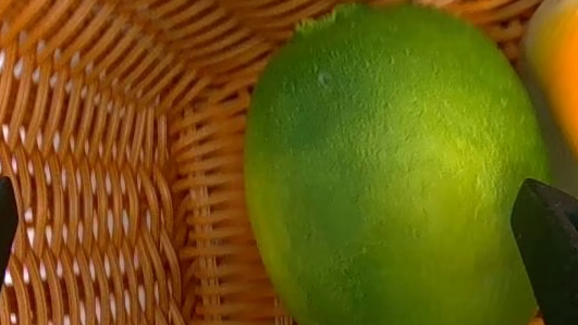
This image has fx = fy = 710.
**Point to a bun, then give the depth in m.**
I'd need a view that shows the bun, and this one doesn't.

**What is the depth value of the green fruit at (394, 187)?**
~0.15 m

**Distance of the point at (268, 191) from the lens?**
~0.16 m

**Where in the image do you see the orange basket, and how far from the camera (in m)?**
(64, 164), 0.19 m

